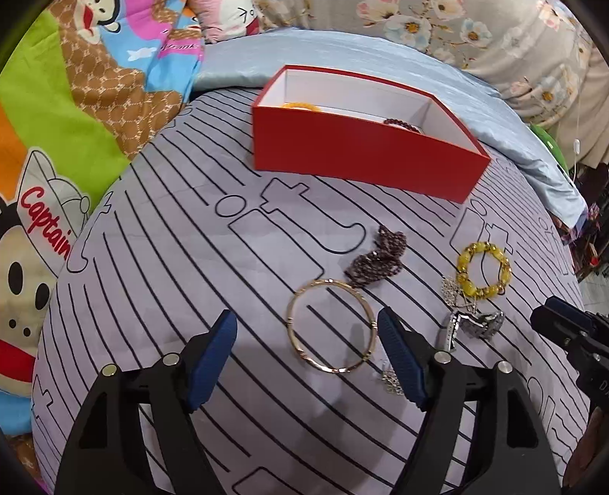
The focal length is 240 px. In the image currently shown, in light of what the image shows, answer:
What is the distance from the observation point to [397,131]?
16.2cm

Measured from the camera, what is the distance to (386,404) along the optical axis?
0.373 feet

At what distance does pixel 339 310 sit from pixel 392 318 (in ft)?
0.166

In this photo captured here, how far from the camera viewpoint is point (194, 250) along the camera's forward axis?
0.158 m

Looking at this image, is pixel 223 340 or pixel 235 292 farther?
pixel 235 292

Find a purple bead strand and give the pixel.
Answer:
(376, 255)

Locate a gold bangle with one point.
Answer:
[335, 369]

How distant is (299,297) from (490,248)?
0.195 metres

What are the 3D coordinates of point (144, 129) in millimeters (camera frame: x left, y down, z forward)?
(253, -187, 277)

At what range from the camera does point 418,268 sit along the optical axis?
0.168 metres

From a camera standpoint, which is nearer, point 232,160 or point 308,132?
point 308,132

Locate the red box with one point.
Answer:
[362, 163]

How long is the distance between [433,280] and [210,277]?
6.44 inches

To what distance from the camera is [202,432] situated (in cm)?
9.5

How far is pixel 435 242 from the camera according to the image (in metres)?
0.183

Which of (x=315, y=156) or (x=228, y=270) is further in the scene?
(x=315, y=156)

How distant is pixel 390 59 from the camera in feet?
1.796

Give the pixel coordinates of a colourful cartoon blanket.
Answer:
[55,133]

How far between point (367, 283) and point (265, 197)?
107 mm

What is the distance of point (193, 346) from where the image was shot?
0.080 metres

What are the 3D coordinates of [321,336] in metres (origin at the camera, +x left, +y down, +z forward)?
(-0.010, 0.054, 0.136)
